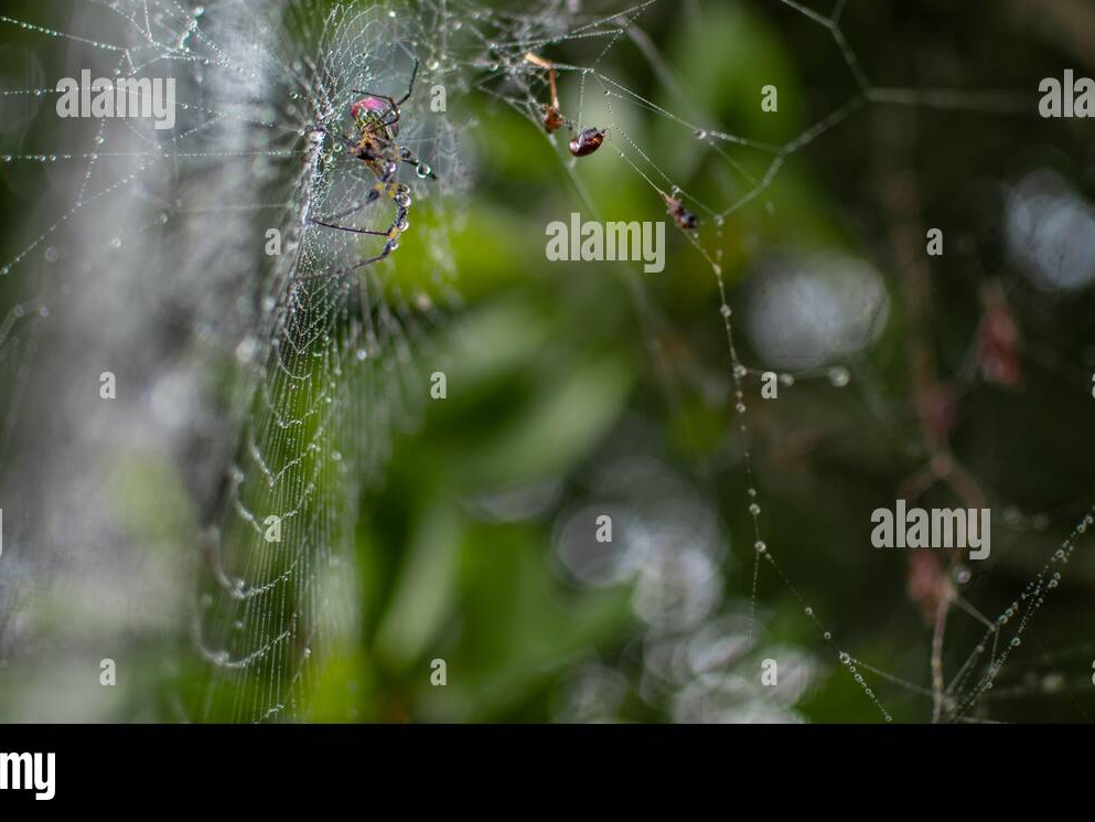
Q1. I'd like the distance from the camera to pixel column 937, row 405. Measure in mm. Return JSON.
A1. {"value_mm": 259}

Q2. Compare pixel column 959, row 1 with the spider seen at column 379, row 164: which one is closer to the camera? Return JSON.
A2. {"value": "spider seen at column 379, row 164"}

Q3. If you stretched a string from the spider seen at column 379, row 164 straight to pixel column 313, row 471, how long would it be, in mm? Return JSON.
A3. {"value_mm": 50}

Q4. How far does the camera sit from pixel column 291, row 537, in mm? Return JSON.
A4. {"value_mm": 230}

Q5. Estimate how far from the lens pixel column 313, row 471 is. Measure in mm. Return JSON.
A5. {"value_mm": 226}

